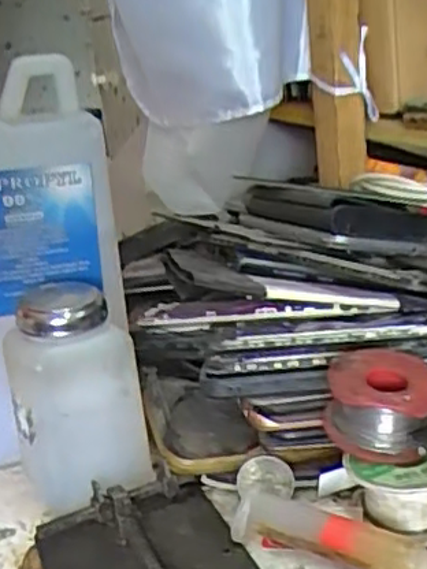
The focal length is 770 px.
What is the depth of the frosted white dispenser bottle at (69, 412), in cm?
37.4
